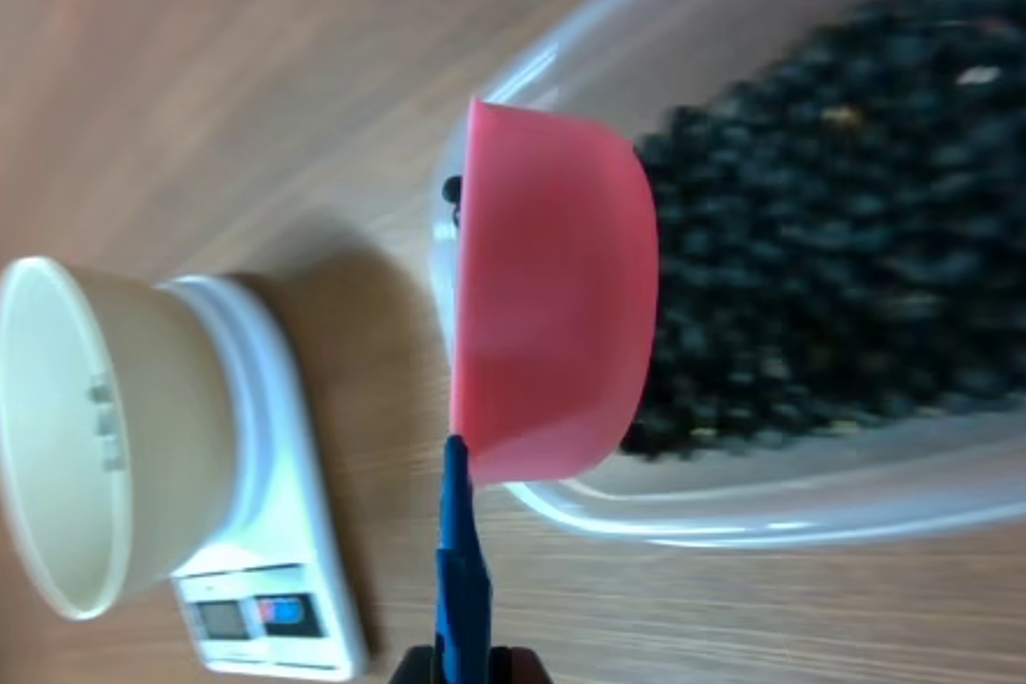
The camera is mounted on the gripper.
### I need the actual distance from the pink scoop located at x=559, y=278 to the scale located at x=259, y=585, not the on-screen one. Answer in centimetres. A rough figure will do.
The distance is about 32 centimetres.

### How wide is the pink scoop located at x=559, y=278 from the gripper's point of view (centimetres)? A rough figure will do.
Best guess: 3 centimetres.

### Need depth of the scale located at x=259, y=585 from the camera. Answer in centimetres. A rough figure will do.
Approximately 39 centimetres.

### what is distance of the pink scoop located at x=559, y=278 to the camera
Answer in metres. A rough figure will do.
It's roughly 0.12 metres from the lens.

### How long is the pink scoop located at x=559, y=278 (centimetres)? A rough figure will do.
I'd guess 6 centimetres.

